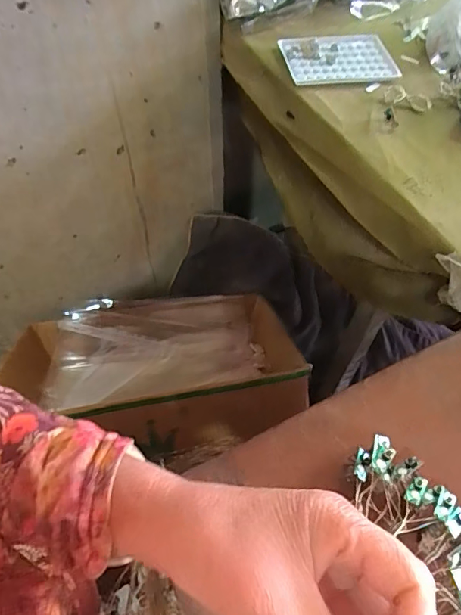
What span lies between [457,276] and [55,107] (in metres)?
0.516

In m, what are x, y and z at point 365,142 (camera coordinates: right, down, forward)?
(0.140, -0.172, 0.475)

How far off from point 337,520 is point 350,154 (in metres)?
0.385

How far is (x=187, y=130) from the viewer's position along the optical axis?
697 millimetres

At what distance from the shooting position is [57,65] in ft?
1.813

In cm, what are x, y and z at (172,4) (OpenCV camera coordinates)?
(-7.0, -37.1, 56.2)

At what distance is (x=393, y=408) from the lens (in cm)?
35.7

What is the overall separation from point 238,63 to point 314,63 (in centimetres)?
11.3

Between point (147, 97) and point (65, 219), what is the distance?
0.225 meters

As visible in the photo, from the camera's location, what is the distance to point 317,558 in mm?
185

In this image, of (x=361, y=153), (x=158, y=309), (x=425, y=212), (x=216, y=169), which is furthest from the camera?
(x=158, y=309)

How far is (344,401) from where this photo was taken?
356 millimetres

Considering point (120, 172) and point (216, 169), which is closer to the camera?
point (120, 172)

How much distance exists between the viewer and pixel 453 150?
477 millimetres

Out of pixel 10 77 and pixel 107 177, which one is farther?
pixel 107 177

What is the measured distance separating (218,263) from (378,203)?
46.8 cm

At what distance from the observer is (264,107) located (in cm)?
55.1

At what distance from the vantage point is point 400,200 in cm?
42.5

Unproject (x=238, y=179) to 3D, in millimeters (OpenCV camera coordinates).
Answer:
(22, -326, 1172)

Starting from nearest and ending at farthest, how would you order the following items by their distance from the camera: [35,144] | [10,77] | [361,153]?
[361,153]
[10,77]
[35,144]

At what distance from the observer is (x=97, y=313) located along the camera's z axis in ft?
2.822

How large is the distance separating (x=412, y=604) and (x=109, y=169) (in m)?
0.654
